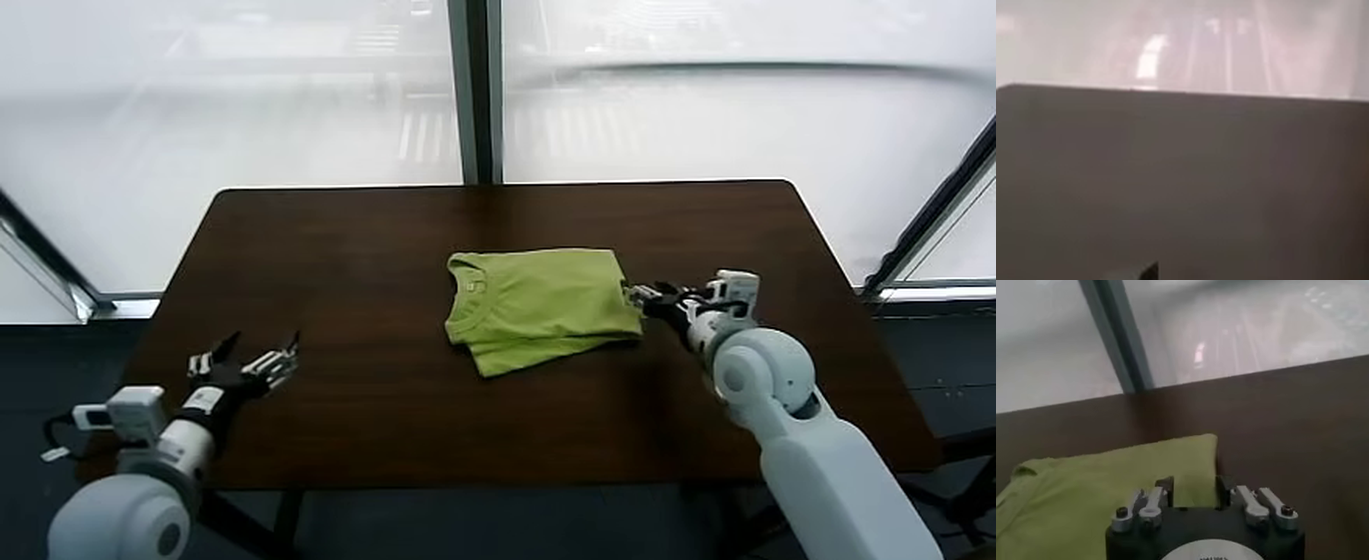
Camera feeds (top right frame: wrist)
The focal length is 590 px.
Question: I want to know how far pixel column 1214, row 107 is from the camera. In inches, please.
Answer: 23.8

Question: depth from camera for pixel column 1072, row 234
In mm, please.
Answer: 437

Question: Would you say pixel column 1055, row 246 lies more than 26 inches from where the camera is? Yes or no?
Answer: no

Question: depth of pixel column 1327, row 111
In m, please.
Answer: 0.597

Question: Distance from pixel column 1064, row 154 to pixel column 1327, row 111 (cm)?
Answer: 26.4

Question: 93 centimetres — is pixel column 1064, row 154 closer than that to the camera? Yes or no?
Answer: yes

